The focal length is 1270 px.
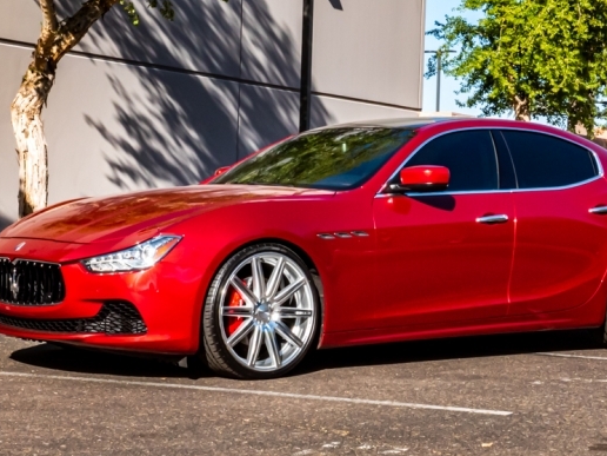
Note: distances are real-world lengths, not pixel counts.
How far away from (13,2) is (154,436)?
9.41 meters

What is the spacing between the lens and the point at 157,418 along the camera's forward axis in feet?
19.7

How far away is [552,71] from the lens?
2500cm

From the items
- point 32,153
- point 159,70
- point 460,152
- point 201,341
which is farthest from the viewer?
point 159,70

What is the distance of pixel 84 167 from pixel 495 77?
1261 centimetres

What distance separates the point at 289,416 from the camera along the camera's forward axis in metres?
6.15

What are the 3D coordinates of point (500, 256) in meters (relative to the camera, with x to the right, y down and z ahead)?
(1.28, 0.18, 8.20)

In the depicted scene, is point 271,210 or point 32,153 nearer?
point 271,210

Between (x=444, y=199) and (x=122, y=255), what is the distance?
7.18ft

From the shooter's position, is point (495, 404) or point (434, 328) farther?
point (434, 328)

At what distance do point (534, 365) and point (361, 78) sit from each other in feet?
44.4

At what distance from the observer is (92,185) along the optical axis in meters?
15.4

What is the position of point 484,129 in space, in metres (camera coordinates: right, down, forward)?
(1.22, -0.67, 8.53)

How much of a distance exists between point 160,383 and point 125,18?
958 centimetres

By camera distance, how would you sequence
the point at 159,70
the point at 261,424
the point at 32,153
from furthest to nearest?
1. the point at 159,70
2. the point at 32,153
3. the point at 261,424

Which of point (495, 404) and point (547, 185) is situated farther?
point (547, 185)

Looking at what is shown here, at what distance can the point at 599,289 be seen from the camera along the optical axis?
8716 millimetres

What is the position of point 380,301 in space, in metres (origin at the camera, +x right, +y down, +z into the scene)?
(0.47, 0.44, 7.68)

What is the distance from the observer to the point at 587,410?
21.3 feet

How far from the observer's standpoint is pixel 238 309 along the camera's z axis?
23.4 feet

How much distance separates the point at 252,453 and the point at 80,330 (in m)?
2.03

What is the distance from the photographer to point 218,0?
1762cm

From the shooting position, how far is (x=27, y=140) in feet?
38.5
